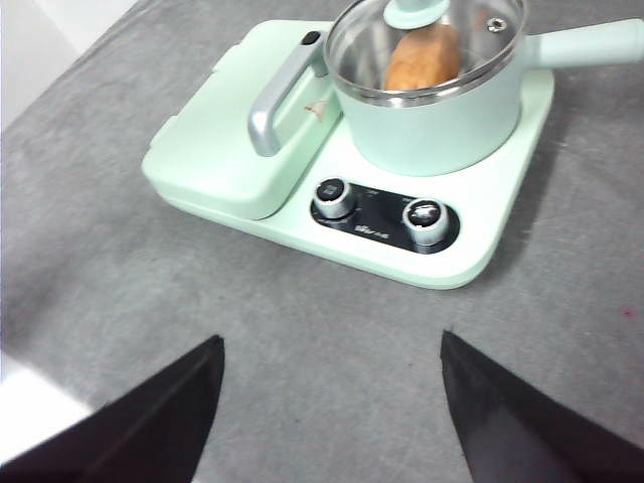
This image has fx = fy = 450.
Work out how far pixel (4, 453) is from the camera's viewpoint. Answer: 42.3 centimeters
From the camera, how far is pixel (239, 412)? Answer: 37.9 centimeters
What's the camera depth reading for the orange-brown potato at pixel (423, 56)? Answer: 35.1 centimeters
